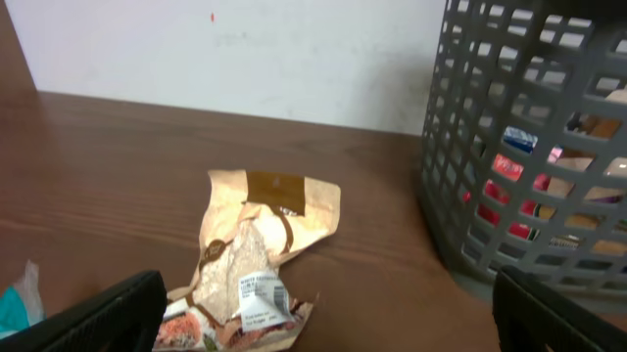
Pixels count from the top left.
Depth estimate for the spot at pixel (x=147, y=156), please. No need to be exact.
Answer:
18 inches
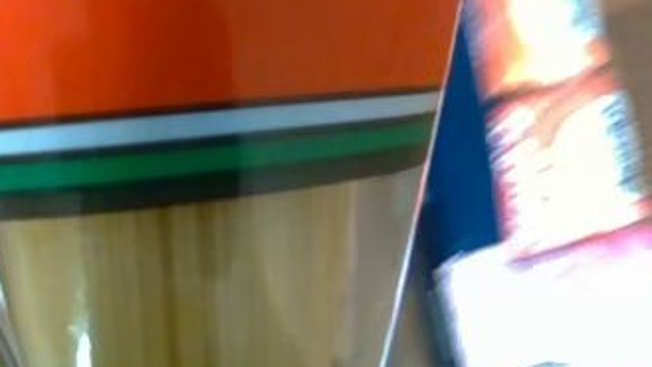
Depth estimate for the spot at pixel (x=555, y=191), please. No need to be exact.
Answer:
9 inches
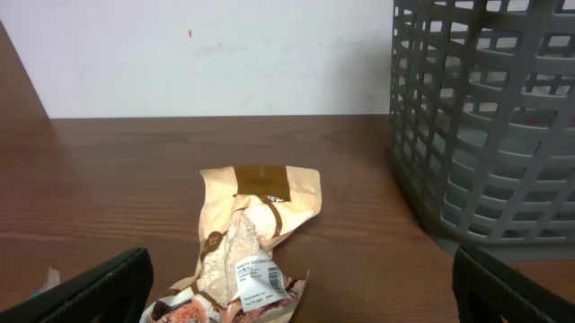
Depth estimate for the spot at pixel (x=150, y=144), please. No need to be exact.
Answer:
21 inches
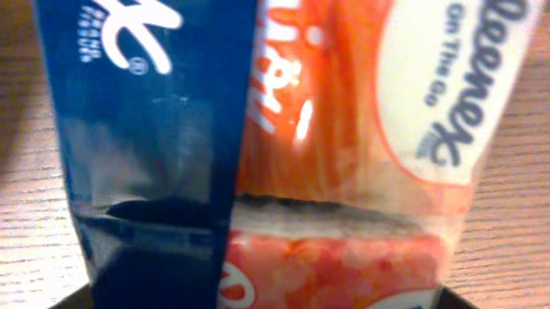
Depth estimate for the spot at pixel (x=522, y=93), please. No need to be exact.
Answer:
4 inches
